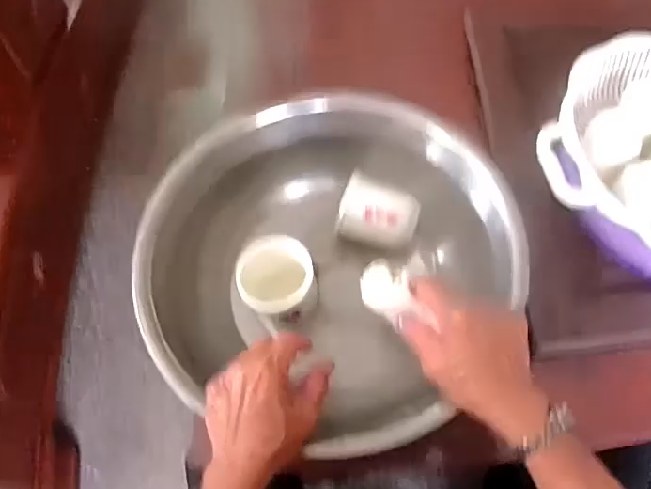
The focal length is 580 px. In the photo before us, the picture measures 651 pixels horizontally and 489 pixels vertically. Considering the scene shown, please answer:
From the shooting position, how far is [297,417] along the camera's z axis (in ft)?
1.335

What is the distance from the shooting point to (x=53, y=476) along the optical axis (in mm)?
985

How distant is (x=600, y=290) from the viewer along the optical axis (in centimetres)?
53.0

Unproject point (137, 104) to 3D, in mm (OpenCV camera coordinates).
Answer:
(-515, -369, 1483)

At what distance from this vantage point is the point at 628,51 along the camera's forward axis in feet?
1.722

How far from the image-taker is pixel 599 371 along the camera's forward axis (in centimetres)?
51.6

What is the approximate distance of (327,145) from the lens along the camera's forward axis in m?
0.573

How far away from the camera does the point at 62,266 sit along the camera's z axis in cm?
111.2

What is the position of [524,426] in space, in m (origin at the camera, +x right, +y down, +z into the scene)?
(0.137, 0.131, 0.377)

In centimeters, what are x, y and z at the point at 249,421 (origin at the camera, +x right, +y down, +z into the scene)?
(-5.5, 12.6, 39.7)

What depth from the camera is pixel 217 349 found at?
54.2cm

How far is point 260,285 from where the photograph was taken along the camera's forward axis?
1.698 ft
